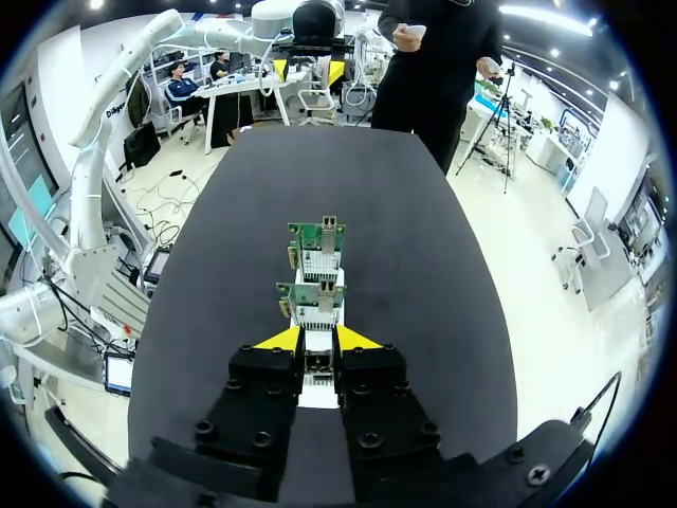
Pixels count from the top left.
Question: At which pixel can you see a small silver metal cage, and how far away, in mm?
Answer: column 329, row 224, 238mm

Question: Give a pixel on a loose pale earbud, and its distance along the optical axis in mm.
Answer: not in view

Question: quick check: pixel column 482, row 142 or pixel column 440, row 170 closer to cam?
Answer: pixel column 440, row 170

